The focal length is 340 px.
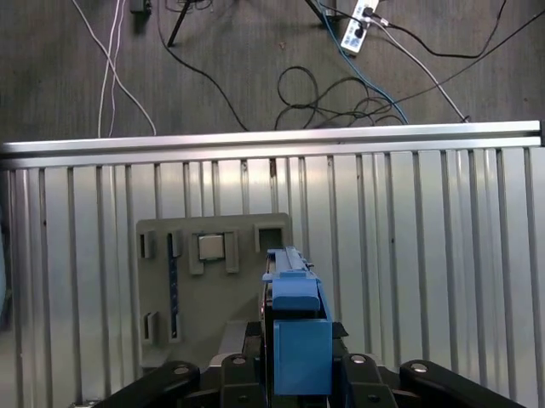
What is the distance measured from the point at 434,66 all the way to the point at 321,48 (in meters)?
0.458

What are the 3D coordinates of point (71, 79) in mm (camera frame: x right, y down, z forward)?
(-780, -506, 1315)

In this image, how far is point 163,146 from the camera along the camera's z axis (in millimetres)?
466

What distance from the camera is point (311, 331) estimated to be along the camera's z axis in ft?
0.392

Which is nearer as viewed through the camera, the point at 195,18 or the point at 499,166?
the point at 499,166

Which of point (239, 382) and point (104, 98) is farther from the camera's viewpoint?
point (104, 98)

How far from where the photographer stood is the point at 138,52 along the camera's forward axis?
1316mm

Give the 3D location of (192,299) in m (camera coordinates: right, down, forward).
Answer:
(-0.104, 0.123, 0.452)

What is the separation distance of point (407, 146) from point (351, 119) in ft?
2.943

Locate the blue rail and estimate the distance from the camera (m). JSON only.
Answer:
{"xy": [300, 348], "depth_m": 0.118}

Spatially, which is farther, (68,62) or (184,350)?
(68,62)

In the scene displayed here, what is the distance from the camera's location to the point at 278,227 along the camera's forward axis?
1.442 ft

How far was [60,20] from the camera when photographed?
1.317m

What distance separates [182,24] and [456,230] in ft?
4.218

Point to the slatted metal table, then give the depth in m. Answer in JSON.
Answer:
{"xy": [426, 255], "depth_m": 0.467}

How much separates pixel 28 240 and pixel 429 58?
4.764ft

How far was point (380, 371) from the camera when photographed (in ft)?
0.367

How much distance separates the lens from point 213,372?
110 millimetres

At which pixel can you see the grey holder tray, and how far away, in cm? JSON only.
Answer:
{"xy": [213, 289], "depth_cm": 45.3}

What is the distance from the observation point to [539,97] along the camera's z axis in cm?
133.2
